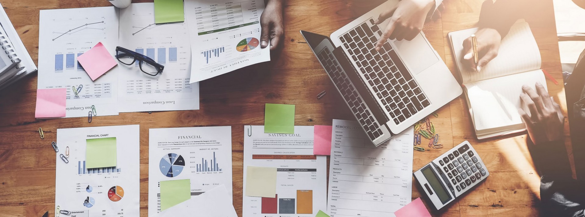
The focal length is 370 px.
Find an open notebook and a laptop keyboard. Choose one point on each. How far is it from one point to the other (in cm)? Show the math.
Open notebook: at (500, 80), depth ≈ 92.0 cm
Laptop keyboard: at (385, 72), depth ≈ 89.8 cm
Offset in the image plane ≈ 29.2 cm
Depth offset = 92.0 - 89.8 = 2.2 cm
Straight-line distance = √(offset in the image plane² + depth offset²) = √(29.2² + 2.2²) = 29.3 cm
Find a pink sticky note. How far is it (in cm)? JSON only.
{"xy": [96, 61], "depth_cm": 94.1}
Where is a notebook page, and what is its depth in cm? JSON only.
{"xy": [508, 53], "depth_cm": 92.2}
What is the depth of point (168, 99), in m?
0.932
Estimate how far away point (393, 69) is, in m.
0.899
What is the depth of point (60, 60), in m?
0.945
